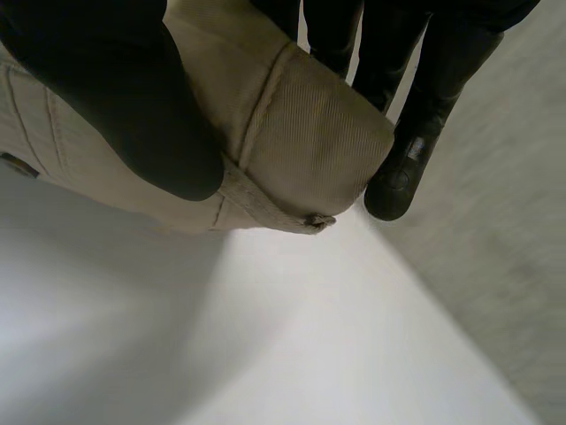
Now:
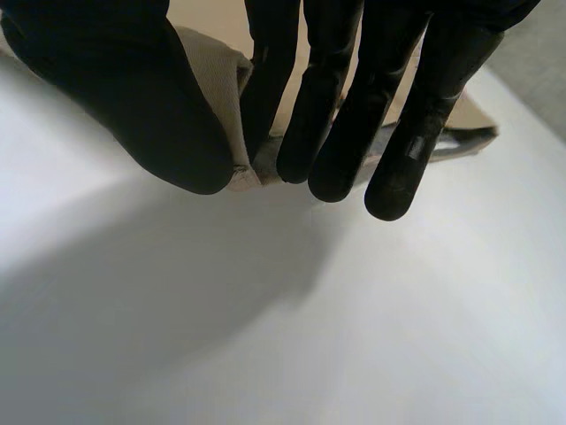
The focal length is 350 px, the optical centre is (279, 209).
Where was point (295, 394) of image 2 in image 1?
out of view
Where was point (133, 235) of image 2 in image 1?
out of view
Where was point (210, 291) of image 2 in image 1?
out of view
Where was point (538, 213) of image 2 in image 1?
[426, 408]
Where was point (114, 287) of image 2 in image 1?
out of view
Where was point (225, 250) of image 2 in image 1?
out of view
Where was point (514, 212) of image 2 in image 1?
[402, 412]
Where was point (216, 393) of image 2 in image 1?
out of view
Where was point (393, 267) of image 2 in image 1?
out of view
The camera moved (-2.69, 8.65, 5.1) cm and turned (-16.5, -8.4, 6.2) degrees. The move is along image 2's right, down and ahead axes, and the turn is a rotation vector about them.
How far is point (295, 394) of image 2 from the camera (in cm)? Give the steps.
Same point in image 1: out of view, so can't triangulate
Estimated depth: about 14.2 cm
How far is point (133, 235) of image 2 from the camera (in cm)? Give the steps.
Same point in image 1: out of view, so can't triangulate
Estimated depth: about 14.7 cm
